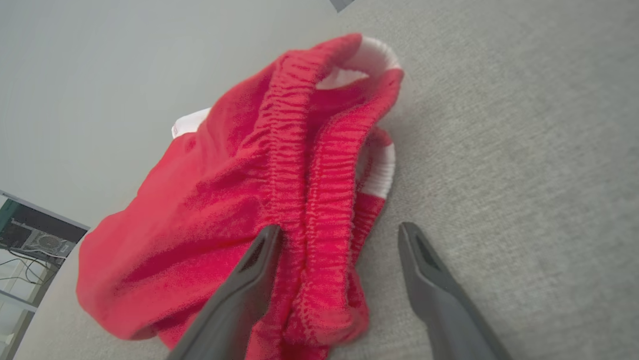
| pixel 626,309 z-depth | 0.05 metres |
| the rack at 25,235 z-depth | 1.10 metres |
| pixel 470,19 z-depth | 0.14 metres |
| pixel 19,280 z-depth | 1.41 metres |
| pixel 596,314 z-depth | 0.06 metres |
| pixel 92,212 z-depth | 0.88 metres |
